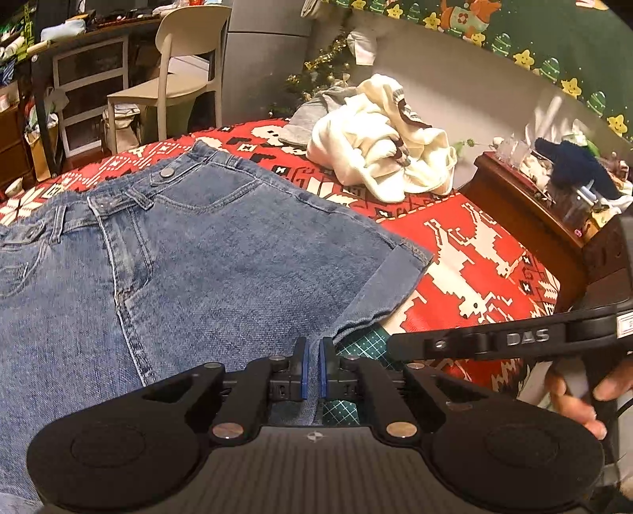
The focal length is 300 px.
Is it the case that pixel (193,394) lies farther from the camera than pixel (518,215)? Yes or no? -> no
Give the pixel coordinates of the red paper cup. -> The camera can't see the red paper cup from here.
